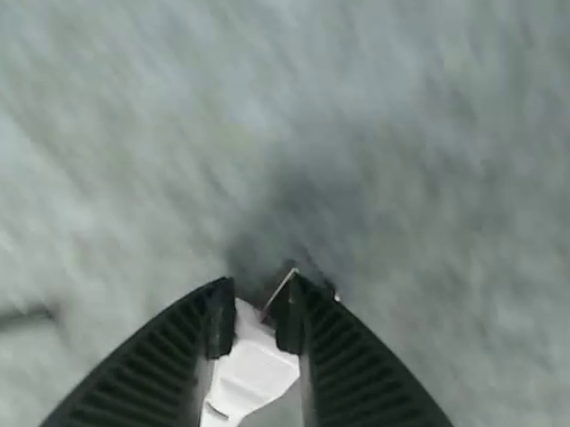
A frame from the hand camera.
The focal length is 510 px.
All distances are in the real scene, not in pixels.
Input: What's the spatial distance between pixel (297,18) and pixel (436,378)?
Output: 0.092 meters
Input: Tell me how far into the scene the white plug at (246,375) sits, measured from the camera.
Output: 0.119 meters
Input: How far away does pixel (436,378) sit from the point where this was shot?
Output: 0.127 meters
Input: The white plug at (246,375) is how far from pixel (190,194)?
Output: 0.045 meters
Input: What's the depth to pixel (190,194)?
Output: 0.110 meters
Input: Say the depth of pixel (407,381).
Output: 0.094 meters
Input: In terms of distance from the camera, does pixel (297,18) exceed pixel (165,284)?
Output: No
